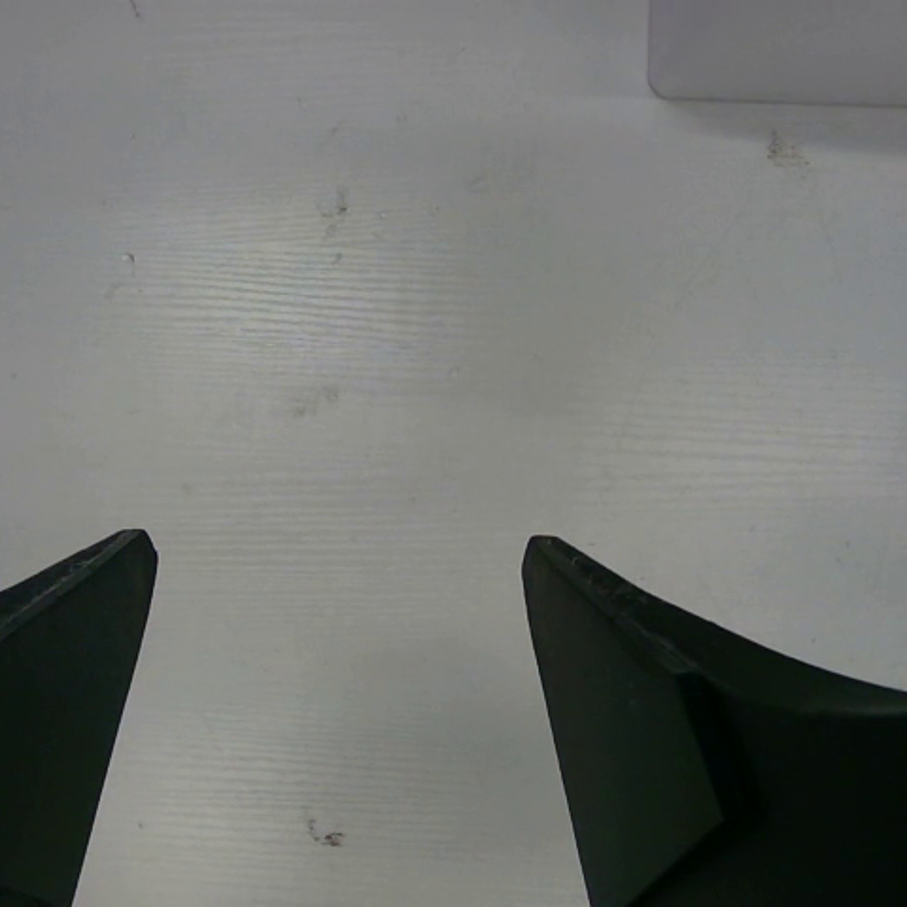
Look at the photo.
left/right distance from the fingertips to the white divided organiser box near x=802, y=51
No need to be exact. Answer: Just about 17 cm right.
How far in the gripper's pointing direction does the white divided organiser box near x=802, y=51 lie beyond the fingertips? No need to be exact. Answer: 21 cm ahead.
